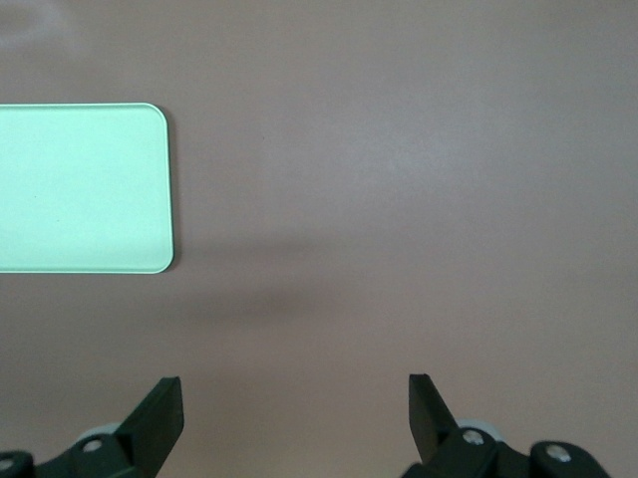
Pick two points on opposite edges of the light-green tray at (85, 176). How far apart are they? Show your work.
Actual size ~ 26.6 cm
Opposite edges: (86, 105), (86, 272)
Apparent size = 272 - 105 = 167 px
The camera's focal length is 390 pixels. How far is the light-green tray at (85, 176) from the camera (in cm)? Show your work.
Distance from the camera = focal length * actual size / apparent size = 390 * 26.6 / 167 = 62.1 cm
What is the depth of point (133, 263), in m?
0.622
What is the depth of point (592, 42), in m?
0.557
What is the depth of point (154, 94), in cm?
59.2
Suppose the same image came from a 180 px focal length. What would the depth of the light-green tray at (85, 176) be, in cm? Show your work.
Distance from the camera = focal length * actual size / apparent size = 180 * 26.6 / 167 = 28.7 cm
